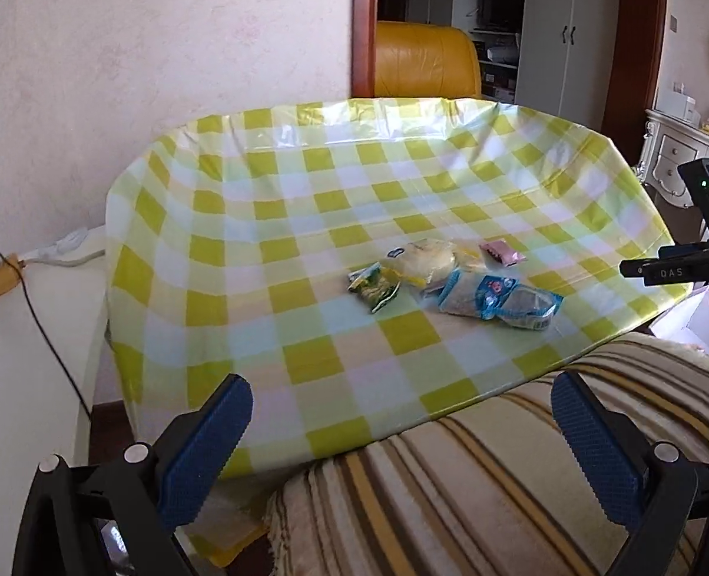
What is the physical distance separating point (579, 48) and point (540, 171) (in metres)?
1.748

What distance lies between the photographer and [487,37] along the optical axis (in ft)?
8.325

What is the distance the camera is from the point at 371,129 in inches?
28.26

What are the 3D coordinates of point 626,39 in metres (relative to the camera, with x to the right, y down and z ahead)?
(1.302, -1.249, 1.095)

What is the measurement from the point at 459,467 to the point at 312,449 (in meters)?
0.133

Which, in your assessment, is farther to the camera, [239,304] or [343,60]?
[343,60]

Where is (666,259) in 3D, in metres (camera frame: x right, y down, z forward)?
(0.259, -0.022, 0.221)

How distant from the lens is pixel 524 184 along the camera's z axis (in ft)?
2.163

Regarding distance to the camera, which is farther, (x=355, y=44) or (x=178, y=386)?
(x=355, y=44)

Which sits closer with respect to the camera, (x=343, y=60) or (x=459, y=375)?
(x=459, y=375)

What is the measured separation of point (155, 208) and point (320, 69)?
0.605 metres

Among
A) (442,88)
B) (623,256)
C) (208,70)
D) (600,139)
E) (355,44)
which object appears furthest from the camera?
(442,88)

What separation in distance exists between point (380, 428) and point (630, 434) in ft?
0.871

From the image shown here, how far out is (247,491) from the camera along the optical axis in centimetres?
29.8

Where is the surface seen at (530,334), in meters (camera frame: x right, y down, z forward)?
(0.202, 0.056, 0.383)

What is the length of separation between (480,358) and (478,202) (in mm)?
371

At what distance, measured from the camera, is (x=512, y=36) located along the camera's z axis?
2223mm

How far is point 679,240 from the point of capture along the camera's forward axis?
4.717ft

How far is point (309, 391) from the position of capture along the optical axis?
344 mm

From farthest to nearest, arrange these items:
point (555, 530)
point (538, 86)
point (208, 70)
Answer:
1. point (538, 86)
2. point (208, 70)
3. point (555, 530)

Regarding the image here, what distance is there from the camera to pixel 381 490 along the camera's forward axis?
226mm

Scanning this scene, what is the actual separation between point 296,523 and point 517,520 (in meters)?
0.167

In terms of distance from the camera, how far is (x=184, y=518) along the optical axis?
6.9 cm
